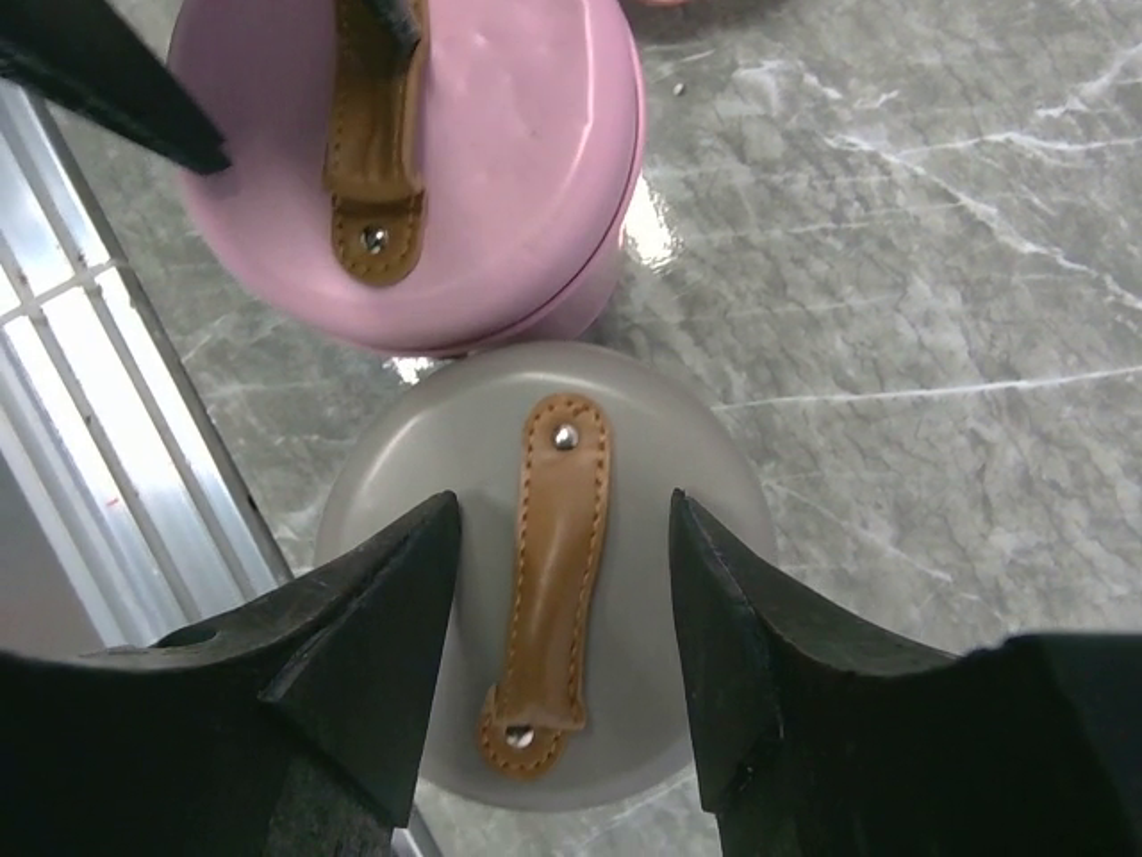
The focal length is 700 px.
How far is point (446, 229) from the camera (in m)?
0.148
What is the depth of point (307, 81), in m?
0.147
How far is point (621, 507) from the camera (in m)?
0.149
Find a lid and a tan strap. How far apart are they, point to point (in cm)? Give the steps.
Lid: at (450, 436), depth ~ 15.2 cm
Tan strap: at (532, 706), depth ~ 14.5 cm
Gap across the image ~ 5.9 cm
Depth gap = 15.2 - 14.5 = 0.7 cm
Straight-line distance = sqrt(gap across the image**2 + depth gap**2) = sqrt(5.9**2 + 0.7**2) = 5.9 cm
